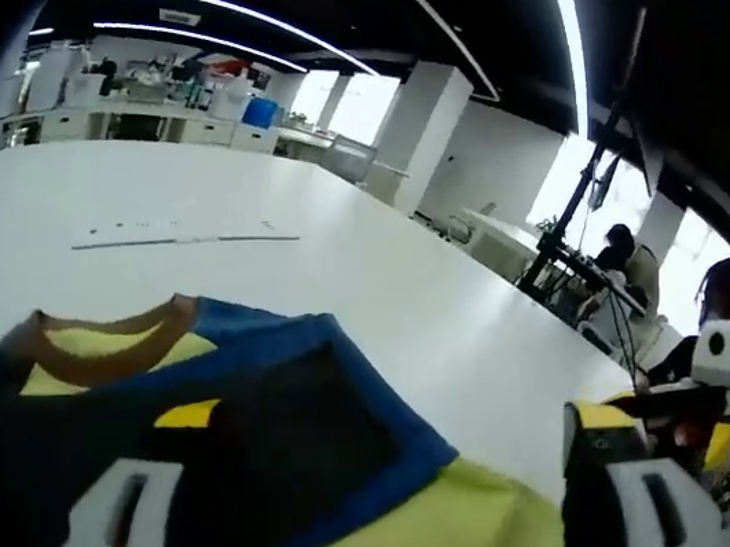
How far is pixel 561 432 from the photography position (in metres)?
0.207

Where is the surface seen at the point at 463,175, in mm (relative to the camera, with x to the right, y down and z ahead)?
(1748, -1792, 4812)

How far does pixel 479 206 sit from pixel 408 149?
164.0 centimetres

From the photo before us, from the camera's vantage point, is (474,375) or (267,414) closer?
(267,414)

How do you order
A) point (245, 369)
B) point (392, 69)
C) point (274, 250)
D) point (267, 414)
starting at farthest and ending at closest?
point (392, 69) > point (274, 250) > point (245, 369) > point (267, 414)

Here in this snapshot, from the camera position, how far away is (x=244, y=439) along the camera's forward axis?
11.9 centimetres

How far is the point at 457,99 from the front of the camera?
3911mm

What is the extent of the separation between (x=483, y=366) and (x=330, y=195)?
1.666 ft

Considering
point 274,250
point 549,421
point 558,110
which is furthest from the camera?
point 558,110

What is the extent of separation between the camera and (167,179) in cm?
38.8

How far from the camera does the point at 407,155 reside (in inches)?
160.88

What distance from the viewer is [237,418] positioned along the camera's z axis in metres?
0.127

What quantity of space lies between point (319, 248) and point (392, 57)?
5.508m

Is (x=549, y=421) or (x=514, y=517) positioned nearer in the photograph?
(x=514, y=517)

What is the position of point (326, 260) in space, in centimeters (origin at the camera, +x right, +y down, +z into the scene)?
(-4.7, -1.6, 35.3)

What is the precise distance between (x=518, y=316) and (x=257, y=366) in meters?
0.433

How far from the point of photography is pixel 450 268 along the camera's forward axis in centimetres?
51.8

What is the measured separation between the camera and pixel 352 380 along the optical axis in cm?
18.4

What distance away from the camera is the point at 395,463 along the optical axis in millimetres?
133

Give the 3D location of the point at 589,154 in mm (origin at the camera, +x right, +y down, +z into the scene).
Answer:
(3652, -2061, 3461)

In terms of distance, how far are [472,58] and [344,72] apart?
12.144ft

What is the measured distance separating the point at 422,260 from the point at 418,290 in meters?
0.134

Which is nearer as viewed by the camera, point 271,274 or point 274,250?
point 271,274
